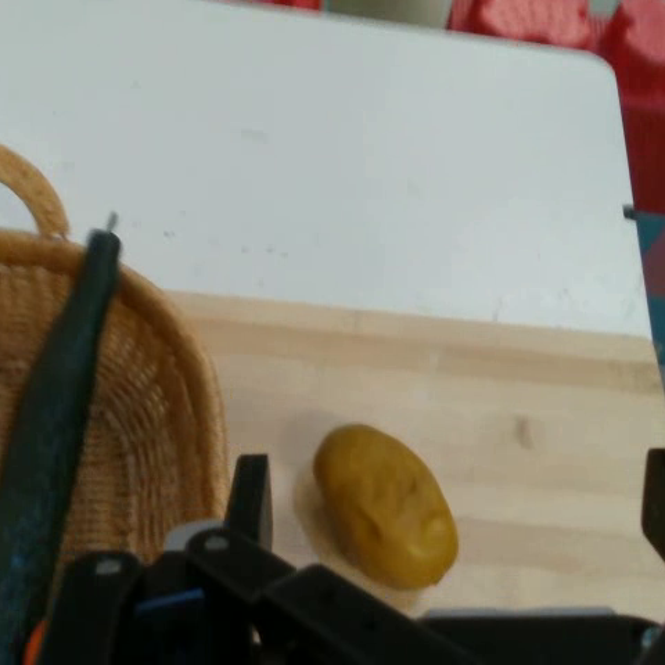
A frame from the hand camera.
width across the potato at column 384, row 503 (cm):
6
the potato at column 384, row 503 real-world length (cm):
9
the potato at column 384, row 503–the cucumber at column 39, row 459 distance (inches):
6
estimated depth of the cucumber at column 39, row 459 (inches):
15
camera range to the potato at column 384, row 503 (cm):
41
